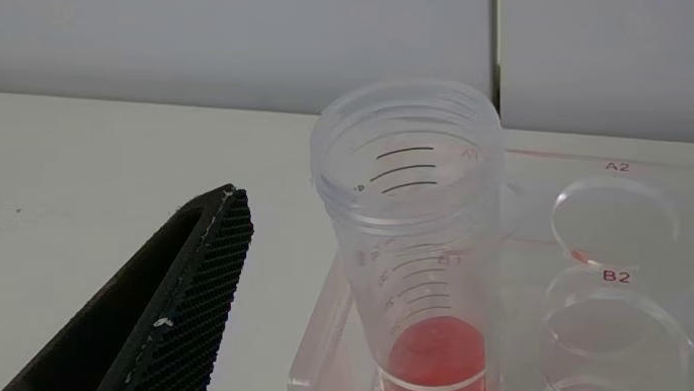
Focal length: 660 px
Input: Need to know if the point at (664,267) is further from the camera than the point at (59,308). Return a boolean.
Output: false
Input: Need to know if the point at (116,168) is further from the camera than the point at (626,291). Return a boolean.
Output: true
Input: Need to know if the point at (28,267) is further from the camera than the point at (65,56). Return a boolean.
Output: false
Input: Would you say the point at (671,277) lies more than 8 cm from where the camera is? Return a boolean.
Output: true
